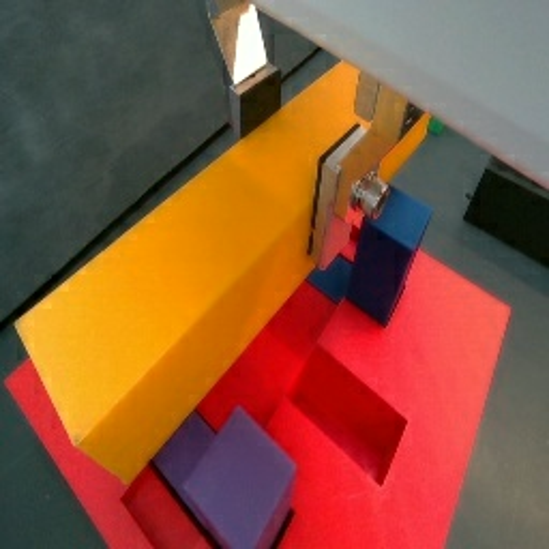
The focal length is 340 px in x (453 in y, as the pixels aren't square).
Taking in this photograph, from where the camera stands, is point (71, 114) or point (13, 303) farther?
point (71, 114)

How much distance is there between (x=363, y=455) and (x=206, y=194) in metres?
0.17

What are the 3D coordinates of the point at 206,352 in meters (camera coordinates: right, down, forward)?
(-0.020, 0.018, 0.107)

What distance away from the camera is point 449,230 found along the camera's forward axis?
0.34 metres

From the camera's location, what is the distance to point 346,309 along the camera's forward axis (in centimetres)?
22.4

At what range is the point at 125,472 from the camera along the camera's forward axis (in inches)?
4.06

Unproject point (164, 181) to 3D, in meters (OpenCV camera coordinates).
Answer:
(-0.116, -0.080, 0.373)

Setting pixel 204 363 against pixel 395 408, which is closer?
pixel 204 363

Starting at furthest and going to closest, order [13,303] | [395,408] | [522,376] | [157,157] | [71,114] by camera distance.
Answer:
[157,157] → [71,114] → [13,303] → [522,376] → [395,408]

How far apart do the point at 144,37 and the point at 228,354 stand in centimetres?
33.9

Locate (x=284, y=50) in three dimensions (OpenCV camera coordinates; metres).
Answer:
(0.023, -0.240, 0.472)

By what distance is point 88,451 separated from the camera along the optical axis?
83mm

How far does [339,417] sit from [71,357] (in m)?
0.18

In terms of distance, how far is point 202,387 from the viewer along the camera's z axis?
0.12 m

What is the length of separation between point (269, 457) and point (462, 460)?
118 millimetres

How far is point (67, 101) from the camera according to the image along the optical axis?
1.018 ft

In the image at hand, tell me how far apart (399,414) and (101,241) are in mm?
289

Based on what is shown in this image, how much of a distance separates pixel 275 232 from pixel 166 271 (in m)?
0.04

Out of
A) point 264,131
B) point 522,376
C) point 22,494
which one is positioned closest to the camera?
point 264,131

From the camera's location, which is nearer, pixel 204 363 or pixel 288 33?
pixel 204 363

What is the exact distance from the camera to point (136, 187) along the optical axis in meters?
0.35

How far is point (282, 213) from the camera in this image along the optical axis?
116 mm

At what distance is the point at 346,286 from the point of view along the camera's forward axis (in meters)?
0.25
